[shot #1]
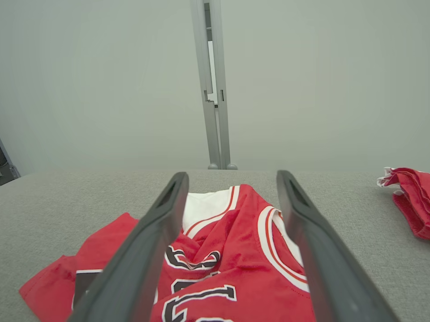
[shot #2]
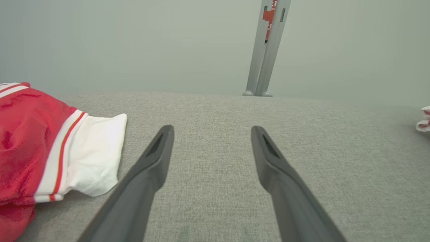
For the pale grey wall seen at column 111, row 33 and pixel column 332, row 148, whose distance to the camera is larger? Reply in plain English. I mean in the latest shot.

Between pixel column 332, row 148 and the pale grey wall seen at column 111, row 33, the one that lies farther from the camera is the pale grey wall seen at column 111, row 33.

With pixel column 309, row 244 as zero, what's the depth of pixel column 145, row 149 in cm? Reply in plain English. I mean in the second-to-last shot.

Compared with pixel column 309, row 244, pixel column 145, row 149 is farther from the lens by 78.8 cm.

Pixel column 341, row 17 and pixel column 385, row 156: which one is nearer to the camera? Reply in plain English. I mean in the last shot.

Between pixel column 341, row 17 and pixel column 385, row 156, the lens is nearest to pixel column 385, row 156.

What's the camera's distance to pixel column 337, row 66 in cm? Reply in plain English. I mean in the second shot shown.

The camera is separated from pixel column 337, row 66 by 66.3 cm.

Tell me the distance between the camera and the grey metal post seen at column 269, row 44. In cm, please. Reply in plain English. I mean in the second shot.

Looking through the camera, the grey metal post seen at column 269, row 44 is about 61.0 cm away.

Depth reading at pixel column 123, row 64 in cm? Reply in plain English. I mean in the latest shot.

The range from the camera to pixel column 123, row 64 is 60.5 cm.

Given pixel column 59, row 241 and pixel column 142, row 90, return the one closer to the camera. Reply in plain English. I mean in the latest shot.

Weighing pixel column 59, row 241 against pixel column 142, row 90 for camera distance, the nearer is pixel column 59, row 241.

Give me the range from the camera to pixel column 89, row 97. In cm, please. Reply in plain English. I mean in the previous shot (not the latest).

Seen from the camera, pixel column 89, row 97 lies at a depth of 81.5 cm.

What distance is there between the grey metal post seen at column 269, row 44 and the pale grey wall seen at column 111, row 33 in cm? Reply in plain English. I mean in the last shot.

As the crow flies, the grey metal post seen at column 269, row 44 to the pale grey wall seen at column 111, row 33 is 47.9 cm.

